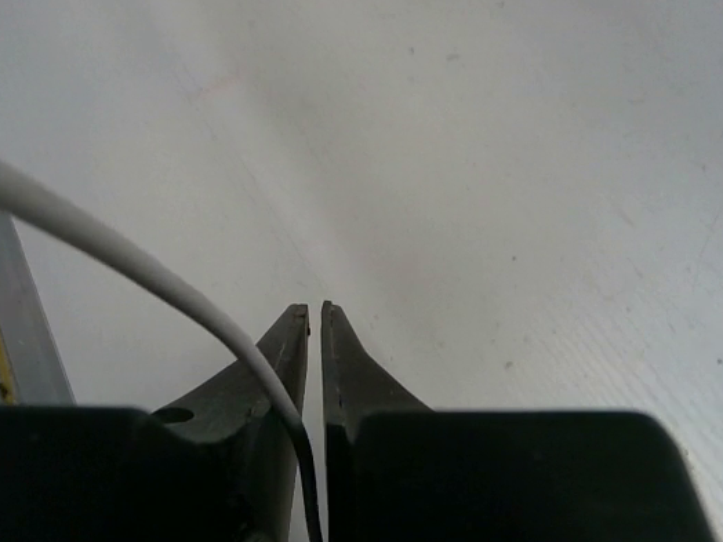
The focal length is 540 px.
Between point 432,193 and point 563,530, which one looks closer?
point 563,530

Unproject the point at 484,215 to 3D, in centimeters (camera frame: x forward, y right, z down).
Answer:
(21.4, 4.8, -2.2)

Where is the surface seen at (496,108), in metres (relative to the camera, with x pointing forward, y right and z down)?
(0.237, 0.059, -0.071)

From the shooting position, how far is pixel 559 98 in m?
0.240

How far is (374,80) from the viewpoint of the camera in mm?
244

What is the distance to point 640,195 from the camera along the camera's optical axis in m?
0.219

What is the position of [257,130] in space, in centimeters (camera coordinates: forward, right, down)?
(23.1, -4.5, -6.1)

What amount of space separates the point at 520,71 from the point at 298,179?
11.5 cm

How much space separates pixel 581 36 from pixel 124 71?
216mm

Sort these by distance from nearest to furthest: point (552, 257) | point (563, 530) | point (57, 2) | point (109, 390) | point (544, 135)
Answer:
1. point (563, 530)
2. point (109, 390)
3. point (552, 257)
4. point (544, 135)
5. point (57, 2)

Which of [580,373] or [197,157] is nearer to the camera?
[580,373]

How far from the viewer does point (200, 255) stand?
0.673 feet

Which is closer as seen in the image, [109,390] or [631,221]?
[109,390]

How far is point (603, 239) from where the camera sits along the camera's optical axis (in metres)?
0.210

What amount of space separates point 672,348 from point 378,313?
0.102m

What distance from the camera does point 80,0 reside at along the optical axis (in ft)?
0.876

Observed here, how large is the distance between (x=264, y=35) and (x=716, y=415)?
0.242 m

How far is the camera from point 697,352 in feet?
0.627

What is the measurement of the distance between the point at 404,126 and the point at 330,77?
43 mm

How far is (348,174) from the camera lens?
0.221 metres

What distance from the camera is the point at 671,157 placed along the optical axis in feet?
0.744

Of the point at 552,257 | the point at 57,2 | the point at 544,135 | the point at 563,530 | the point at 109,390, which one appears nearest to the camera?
the point at 563,530

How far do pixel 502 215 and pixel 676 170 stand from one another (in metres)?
0.077
